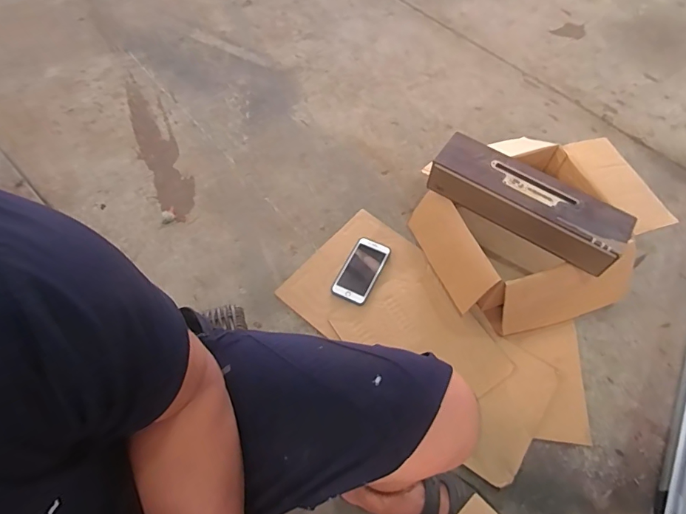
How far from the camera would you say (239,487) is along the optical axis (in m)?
0.39

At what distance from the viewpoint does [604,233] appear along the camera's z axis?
2.437 feet

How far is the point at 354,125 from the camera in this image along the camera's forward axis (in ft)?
3.86

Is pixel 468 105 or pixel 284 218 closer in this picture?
pixel 284 218

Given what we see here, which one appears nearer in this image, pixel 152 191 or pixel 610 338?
pixel 610 338

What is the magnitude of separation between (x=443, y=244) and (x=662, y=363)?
1.710ft

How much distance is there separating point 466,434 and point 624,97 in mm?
1358

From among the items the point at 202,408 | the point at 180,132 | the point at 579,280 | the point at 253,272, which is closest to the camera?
the point at 202,408

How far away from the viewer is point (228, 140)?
1.15m

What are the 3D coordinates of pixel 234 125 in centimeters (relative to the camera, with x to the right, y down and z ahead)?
(-29.6, -36.4, 118.8)

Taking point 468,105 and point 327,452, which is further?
point 468,105

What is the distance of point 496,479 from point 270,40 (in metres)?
1.35

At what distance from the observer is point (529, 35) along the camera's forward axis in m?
1.40

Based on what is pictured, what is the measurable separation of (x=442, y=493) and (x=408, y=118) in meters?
0.92

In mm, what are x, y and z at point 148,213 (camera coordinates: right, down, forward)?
(-464, -105, 1041)

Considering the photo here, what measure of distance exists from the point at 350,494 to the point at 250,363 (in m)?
0.37

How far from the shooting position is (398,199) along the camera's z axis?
3.422 ft

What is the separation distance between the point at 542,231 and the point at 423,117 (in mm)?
562

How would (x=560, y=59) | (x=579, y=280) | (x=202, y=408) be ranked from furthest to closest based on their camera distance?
1. (x=560, y=59)
2. (x=579, y=280)
3. (x=202, y=408)

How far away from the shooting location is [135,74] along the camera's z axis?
4.226 ft

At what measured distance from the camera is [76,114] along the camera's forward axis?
121.1cm

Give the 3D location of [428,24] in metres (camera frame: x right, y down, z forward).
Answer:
(0.289, -0.782, 1.419)

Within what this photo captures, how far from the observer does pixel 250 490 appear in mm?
388
